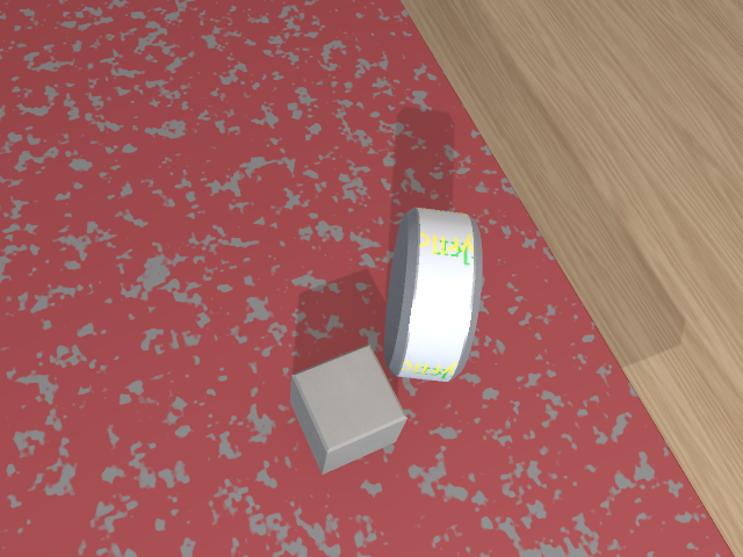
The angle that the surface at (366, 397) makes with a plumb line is 90°.
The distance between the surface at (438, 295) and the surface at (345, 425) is 3 inches.
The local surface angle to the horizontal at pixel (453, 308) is 35°.
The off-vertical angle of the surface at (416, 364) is 8°.
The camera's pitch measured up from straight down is 30°.
